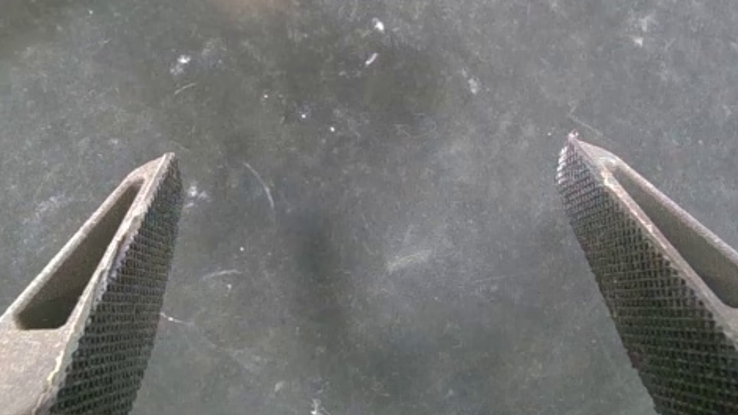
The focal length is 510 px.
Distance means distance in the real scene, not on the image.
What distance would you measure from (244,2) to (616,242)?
0.175 metres

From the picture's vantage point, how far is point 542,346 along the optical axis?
227 mm

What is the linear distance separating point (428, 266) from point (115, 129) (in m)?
0.142

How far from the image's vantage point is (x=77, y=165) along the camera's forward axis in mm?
195

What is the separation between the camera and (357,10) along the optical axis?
21.9cm

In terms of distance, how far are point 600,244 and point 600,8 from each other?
177mm

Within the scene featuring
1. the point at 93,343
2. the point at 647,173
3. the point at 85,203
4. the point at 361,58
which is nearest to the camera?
the point at 93,343

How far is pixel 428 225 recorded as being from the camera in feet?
0.722

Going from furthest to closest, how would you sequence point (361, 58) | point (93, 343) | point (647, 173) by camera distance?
1. point (647, 173)
2. point (361, 58)
3. point (93, 343)

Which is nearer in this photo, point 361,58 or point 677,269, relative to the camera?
point 677,269

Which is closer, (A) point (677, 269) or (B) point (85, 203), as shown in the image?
(A) point (677, 269)

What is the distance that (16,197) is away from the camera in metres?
0.191

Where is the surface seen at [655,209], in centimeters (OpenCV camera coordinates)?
(5.3, 0.0, 10.0)

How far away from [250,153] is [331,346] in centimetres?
8.6

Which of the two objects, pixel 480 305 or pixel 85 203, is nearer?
pixel 85 203

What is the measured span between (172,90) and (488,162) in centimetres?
13.9

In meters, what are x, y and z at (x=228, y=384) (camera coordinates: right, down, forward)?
(-0.056, 0.070, 0.202)

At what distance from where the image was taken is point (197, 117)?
20.5cm

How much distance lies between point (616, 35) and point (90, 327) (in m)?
0.250

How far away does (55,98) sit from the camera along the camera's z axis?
0.195 m

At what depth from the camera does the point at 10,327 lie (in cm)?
7.3

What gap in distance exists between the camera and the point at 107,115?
199 millimetres

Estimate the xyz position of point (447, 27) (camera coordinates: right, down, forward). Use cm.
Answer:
(3.5, -8.0, 22.6)
